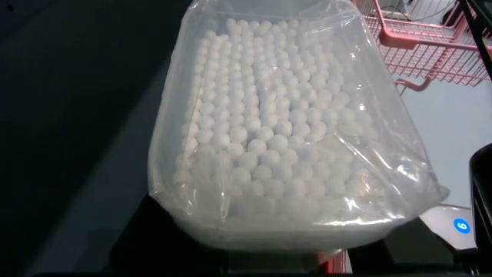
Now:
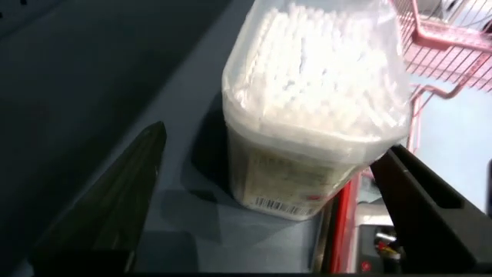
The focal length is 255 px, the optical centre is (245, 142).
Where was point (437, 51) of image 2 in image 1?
[405, 50]
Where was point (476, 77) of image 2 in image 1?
[444, 71]
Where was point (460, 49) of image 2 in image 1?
[426, 46]
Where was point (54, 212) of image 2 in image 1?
out of view
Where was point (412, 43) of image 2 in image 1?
[380, 44]
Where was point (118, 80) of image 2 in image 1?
[53, 139]
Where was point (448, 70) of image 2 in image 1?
[418, 67]
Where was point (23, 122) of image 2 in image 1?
out of view
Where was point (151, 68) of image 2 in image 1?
[93, 119]
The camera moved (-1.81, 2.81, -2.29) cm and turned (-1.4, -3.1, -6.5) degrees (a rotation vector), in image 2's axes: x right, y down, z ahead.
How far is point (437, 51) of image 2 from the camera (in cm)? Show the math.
In image 1: (405, 50)
Lens distortion: small
Corrected for the turn = (405, 50) rotated by (1.4, 3.1, 6.5) degrees = (437, 60)
Shift in y = 60 - 51 = 9 px, too small to triangulate
Depth by eye ≈ 61.7 cm
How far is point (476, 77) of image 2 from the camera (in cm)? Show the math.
In image 1: (444, 71)
Lens distortion: small
Corrected for the turn = (444, 71) rotated by (1.4, 3.1, 6.5) degrees = (476, 86)
Shift in y = 86 - 77 = 9 px, too small to triangulate
Depth by eye ≈ 64.4 cm
